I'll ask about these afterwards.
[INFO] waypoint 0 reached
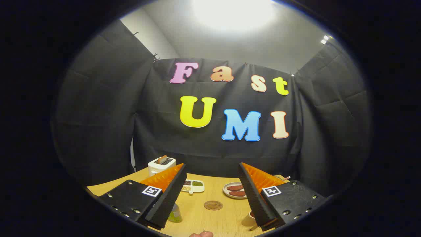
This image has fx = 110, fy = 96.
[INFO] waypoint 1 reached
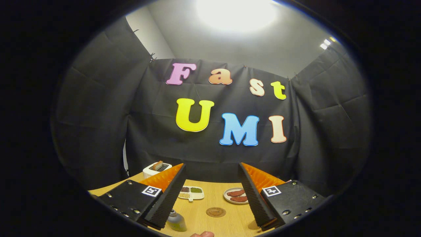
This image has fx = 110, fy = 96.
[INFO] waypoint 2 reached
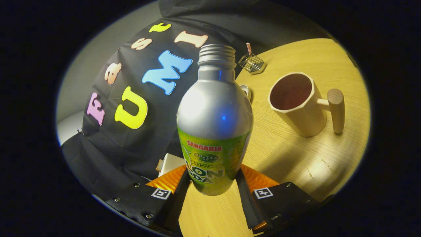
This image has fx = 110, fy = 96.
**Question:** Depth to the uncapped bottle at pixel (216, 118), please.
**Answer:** approx. 6.8 cm

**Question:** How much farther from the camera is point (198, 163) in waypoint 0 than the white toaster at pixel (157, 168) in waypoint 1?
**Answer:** 34.3 cm

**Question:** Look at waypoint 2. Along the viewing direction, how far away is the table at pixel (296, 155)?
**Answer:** approx. 17.1 cm

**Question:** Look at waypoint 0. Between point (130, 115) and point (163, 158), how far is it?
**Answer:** approx. 65.7 cm

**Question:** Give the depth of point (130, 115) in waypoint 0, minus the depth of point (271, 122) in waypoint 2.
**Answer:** 56.0 cm

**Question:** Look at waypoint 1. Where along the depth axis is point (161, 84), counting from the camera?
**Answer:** approx. 93.2 cm

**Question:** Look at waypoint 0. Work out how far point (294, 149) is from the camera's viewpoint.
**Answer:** approx. 83.9 cm

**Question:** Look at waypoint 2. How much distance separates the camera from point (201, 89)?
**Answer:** approx. 7.2 cm

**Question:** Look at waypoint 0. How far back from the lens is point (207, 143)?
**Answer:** approx. 87.7 cm

